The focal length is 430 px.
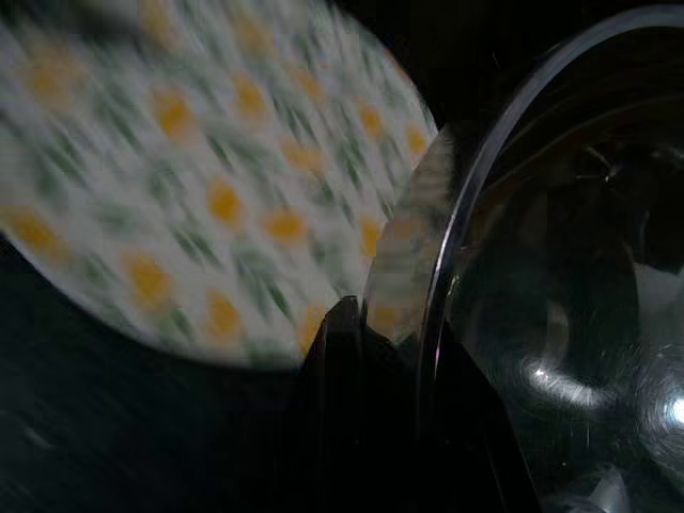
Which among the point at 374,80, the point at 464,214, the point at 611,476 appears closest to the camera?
the point at 464,214

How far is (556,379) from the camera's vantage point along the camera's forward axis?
0.140 m

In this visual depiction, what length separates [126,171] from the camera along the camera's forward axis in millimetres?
154

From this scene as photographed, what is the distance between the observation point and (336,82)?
9.23 inches

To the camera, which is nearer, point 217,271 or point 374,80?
point 217,271

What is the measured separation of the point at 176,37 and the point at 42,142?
3.11 inches

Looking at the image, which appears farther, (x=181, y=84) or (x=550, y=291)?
(x=181, y=84)

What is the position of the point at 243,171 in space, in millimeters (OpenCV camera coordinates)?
(-42, -32, 181)

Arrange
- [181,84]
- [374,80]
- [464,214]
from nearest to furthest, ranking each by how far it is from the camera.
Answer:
1. [464,214]
2. [181,84]
3. [374,80]

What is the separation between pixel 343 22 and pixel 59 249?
0.200 m

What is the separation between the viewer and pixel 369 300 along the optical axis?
0.268 ft

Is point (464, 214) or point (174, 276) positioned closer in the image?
point (464, 214)

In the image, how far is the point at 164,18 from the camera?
7.50 inches

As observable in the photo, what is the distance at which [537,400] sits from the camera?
5.31 inches

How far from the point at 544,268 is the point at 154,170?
139 mm

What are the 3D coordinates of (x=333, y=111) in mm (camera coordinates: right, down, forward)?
(-5, -71, 226)

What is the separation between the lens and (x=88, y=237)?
138 mm

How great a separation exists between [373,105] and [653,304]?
0.163 meters

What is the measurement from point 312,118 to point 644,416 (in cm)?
18.2

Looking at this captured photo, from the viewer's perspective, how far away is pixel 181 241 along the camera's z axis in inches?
6.04

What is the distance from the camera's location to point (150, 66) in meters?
0.176

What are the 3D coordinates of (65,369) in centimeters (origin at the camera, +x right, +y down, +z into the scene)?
(-7.8, 3.4, 12.3)

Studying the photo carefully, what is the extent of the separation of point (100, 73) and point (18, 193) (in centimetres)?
5.8
